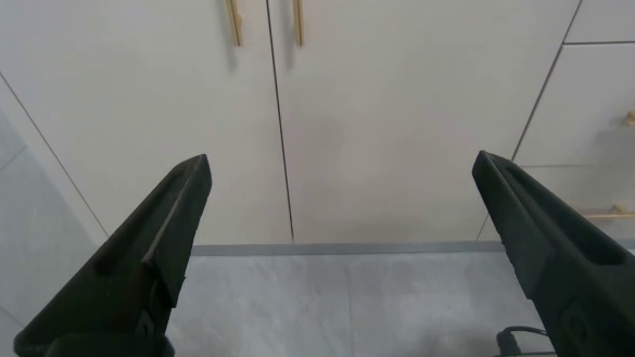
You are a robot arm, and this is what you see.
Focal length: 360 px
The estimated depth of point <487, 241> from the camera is 838 millimetres.
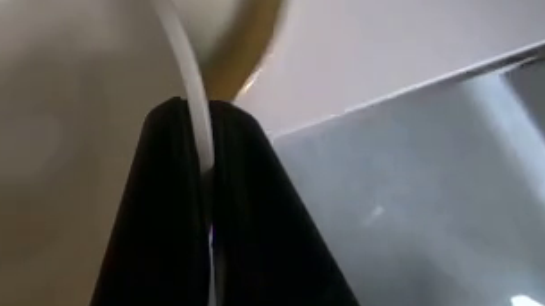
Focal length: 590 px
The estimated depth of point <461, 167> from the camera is 635 millimetres.
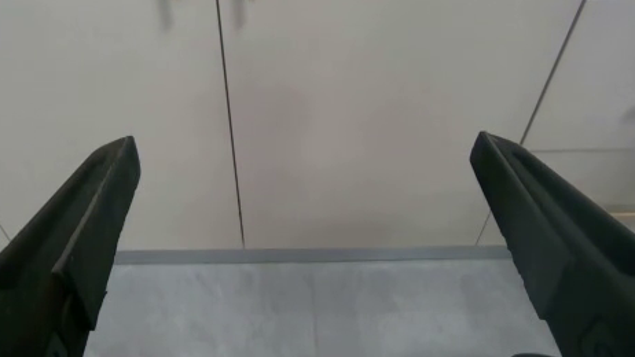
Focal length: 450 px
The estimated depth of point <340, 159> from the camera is 649 millimetres.
